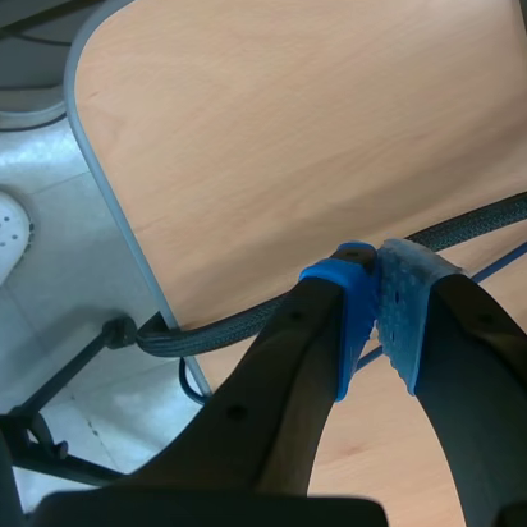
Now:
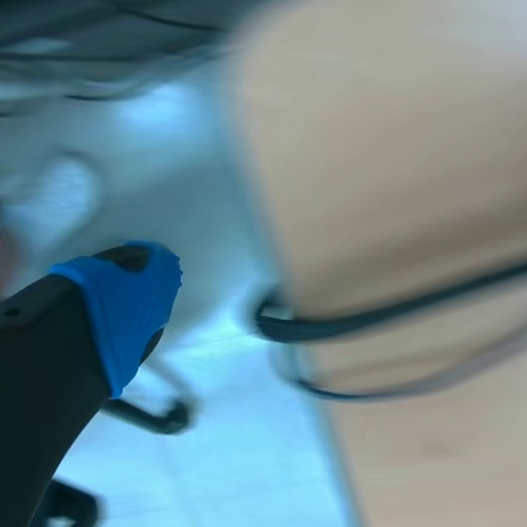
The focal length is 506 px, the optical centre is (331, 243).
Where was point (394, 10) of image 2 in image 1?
[221, 4]
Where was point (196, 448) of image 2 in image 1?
hidden
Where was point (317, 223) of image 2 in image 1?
[181, 229]
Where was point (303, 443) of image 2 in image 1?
hidden
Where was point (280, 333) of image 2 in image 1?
[159, 346]
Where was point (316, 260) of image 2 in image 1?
[186, 267]
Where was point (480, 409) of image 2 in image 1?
[380, 400]
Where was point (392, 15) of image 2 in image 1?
[219, 10]
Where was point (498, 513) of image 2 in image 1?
[418, 502]
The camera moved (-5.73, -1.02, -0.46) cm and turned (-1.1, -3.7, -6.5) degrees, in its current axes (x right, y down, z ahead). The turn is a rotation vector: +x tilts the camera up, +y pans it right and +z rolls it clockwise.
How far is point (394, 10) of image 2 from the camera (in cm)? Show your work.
Same point in image 1: (221, 4)
Lens distortion: small
With the camera's turn undone = (221, 4) rotated by (1.1, 3.7, 6.5) degrees = (282, -15)
Parallax in x = 282 - 394 = -112 px
Pixels from centre = 282 - 331 = -49 px
Depth = (focal length * move right - pixels from centre * move ahead) / parallax = (506 * (-5.73) - (-49) * (-0.46)) / (-112) = (-2899.38 - 22.54) / (-112) = -2921.92 / (-112) = 26.1 cm
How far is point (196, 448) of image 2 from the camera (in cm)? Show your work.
Same point in image 1: hidden, so can't triangulate
Depth: about 129.3 cm
